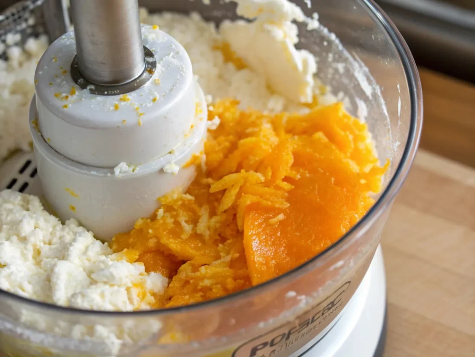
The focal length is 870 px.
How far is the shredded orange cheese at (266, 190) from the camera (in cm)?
28.3
